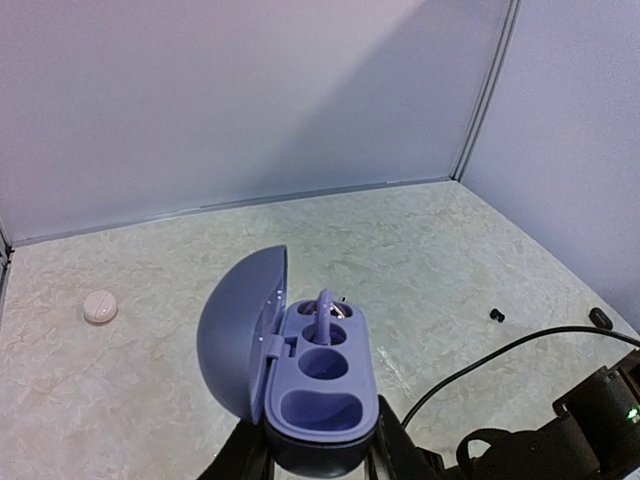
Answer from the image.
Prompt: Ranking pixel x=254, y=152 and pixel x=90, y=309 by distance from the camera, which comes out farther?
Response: pixel x=254, y=152

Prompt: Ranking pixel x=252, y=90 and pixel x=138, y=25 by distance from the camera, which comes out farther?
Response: pixel x=252, y=90

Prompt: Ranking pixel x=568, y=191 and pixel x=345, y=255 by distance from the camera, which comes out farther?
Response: pixel x=568, y=191

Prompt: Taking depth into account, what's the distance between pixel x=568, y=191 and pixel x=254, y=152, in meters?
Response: 0.779 meters

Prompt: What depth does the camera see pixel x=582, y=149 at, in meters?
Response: 0.657 meters

